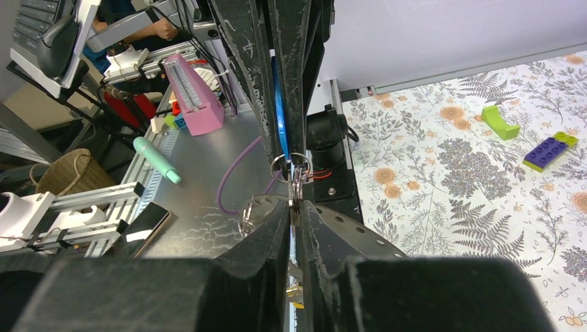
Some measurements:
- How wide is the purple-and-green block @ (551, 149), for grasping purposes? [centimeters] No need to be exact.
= 4
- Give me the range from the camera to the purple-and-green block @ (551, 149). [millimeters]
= 503
